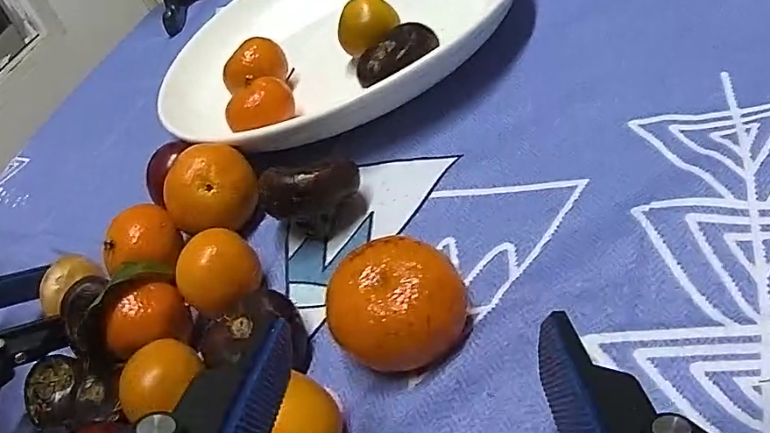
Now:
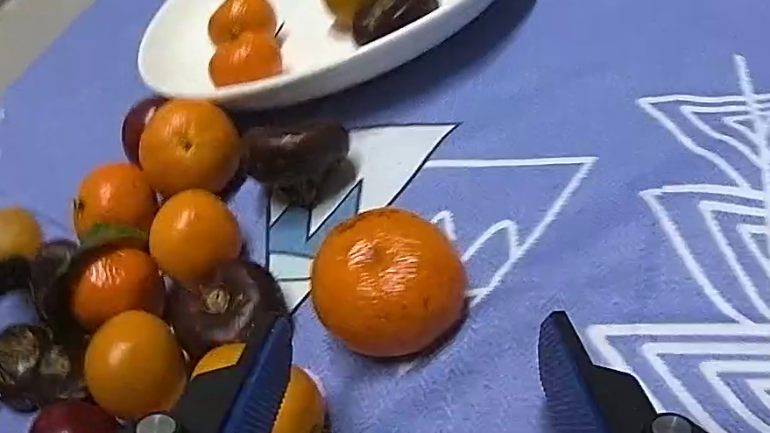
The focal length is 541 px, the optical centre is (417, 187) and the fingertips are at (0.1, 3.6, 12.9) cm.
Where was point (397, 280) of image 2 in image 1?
[402, 300]
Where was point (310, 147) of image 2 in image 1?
[323, 184]
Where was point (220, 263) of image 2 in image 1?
[242, 294]
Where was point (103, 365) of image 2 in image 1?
[136, 390]
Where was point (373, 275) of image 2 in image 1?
[381, 296]
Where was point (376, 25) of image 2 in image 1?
[380, 67]
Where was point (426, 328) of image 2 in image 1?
[431, 343]
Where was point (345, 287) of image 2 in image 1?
[356, 309]
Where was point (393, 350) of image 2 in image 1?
[402, 365]
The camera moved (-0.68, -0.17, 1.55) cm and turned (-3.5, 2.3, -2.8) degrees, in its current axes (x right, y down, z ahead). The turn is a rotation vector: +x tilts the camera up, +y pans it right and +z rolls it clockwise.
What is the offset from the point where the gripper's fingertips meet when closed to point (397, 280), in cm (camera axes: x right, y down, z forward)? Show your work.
In image 1: (402, 300)
Lens distortion: small
With the camera's turn undone = (402, 300) rotated by (3.5, -2.3, 2.8) degrees = (376, 265)
Disparity in x = 376 - 397 = -21 px
Pixels from centre = 376 - 417 = -41 px
Depth = (focal length × move right - pixels from centre × move ahead) / disparity = (541 × (-0.68) - (-41) × 1.55) / (-21) = (-367.88 - (-63.55)) / (-21) = -304.33 / (-21) = 14.5 cm
Right of the camera = (x - centre x) × depth / focal length = (397 - 417) × 14.5 / 541 = -0.5 cm
Down from the camera = (y - centre y) × depth / focal length = (280 - 187) × 14.5 / 541 = 2.5 cm
From the fingertips = (right, down, depth) - fingertips = (-0.5, 2.5, 14.5) - (0.1, 3.6, 12.9) = (-0.6, -1.1, 1.6) cm
If I closed now, would that point be between the fingertips? no
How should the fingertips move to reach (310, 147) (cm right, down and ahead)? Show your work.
In image 1: (323, 184)
Lens distortion: small
With the camera's turn undone = (323, 184) rotated by (3.5, -2.3, 2.8) degrees = (301, 146)
Disparity in x = 301 - 310 = -9 px, too small to triangulate
Estimated depth ≈ 20.2 cm
Right of the camera = (x - centre x) × depth / focal length = (310 - 417) × 20.2 / 541 = -4.0 cm
Down from the camera = (y - centre y) × depth / focal length = (147 - 187) × 20.2 / 541 = -1.5 cm
From the fingertips = (right, down, depth) - fingertips = (-4.0, -1.5, 20.2) - (0.1, 3.6, 12.9) = (-4.1, -5.1, 7.3) cm
If I closed now, would that point be between the fingertips? no
